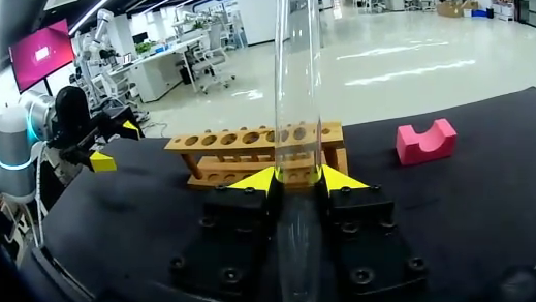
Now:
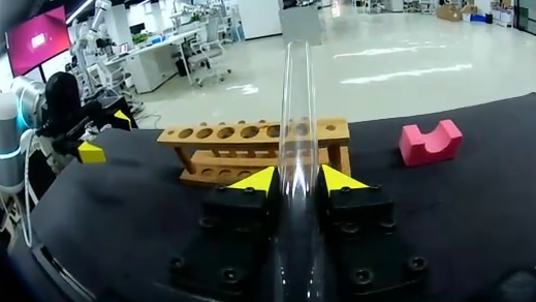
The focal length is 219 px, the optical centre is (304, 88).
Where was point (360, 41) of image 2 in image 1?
[363, 42]
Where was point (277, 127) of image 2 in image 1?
[274, 132]
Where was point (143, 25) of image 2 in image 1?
[145, 34]
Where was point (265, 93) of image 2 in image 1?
[269, 98]
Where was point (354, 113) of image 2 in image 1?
[355, 115]
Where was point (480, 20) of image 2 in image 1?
[481, 15]
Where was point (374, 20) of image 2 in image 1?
[375, 20]
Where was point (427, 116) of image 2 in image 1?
[423, 116]
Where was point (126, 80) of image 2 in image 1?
[131, 90]
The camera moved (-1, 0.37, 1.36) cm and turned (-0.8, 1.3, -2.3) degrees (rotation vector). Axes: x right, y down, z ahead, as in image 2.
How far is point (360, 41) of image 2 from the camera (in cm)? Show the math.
Match in image 1: (363, 42)
Lens distortion: small
With the camera's turn undone = (363, 42) rotated by (0.8, -1.3, 2.3) degrees = (360, 41)
Parallax in x = 360 - 360 = 0 px, too small to triangulate
Estimated depth ~ 372.9 cm
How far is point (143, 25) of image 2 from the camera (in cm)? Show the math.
Match in image 1: (145, 34)
Lens distortion: too large to triangulate
Estimated depth ~ 505.7 cm
